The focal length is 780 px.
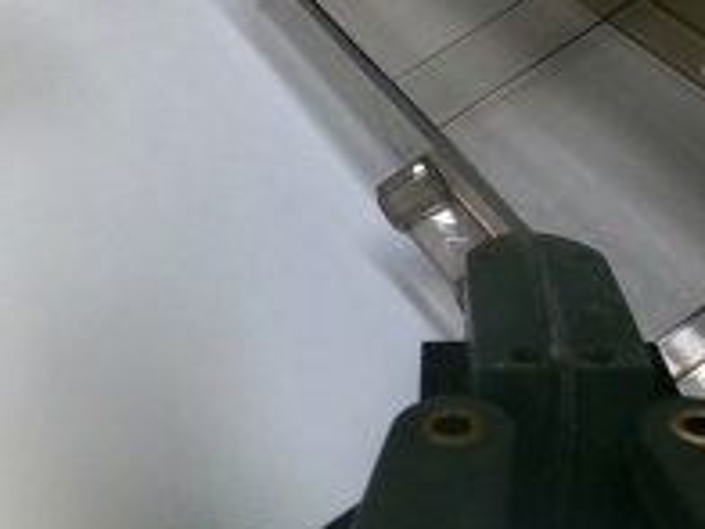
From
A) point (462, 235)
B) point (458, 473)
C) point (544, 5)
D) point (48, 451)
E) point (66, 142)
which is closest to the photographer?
point (458, 473)

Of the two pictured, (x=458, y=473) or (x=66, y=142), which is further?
(x=66, y=142)

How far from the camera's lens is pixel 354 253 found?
0.151m

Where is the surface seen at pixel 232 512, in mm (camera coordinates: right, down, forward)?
(-19, 40, 130)

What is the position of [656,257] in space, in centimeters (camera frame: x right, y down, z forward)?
(5.3, -0.1, 13.1)

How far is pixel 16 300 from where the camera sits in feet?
0.560

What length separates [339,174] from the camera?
164 mm

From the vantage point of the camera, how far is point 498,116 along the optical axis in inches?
6.30

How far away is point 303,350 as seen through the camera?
5.62 inches

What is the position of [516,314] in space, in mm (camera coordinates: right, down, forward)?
(18, 5, 83)

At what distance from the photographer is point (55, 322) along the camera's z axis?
0.538ft

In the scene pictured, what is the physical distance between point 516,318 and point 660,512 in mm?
27

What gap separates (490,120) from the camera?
160 mm

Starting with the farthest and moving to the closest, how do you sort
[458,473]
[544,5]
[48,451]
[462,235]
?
[544,5] > [48,451] > [462,235] > [458,473]

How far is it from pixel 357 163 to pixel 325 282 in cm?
2.9

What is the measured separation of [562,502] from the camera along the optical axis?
0.075 m

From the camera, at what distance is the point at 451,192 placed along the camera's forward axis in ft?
0.408

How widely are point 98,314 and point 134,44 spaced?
0.272ft

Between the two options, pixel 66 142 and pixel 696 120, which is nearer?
pixel 696 120

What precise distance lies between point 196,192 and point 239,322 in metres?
0.037

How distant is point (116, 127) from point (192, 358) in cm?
7.2

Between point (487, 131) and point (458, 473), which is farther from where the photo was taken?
point (487, 131)
